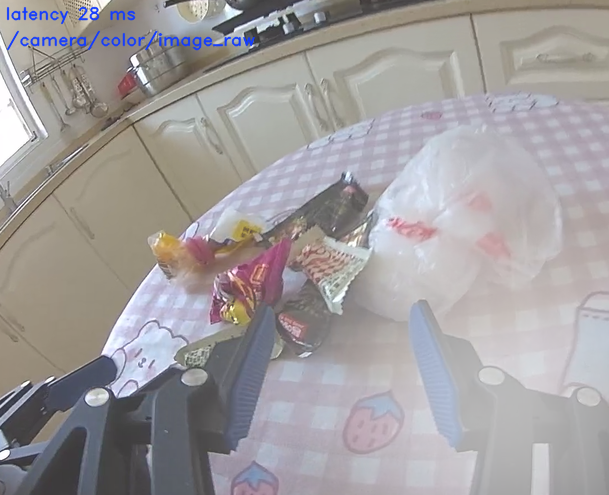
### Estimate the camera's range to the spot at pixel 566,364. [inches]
4.5 inches.

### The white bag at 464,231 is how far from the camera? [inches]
5.7 inches.

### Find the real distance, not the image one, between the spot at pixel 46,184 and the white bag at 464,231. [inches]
48.0 inches.

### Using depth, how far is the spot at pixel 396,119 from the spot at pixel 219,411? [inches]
13.6 inches.

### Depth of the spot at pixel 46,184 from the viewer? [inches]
35.2 inches.

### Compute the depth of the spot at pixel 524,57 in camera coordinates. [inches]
21.0 inches.

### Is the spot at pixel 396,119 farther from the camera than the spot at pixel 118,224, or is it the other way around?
The spot at pixel 118,224.

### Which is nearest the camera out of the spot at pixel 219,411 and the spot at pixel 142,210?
The spot at pixel 219,411.

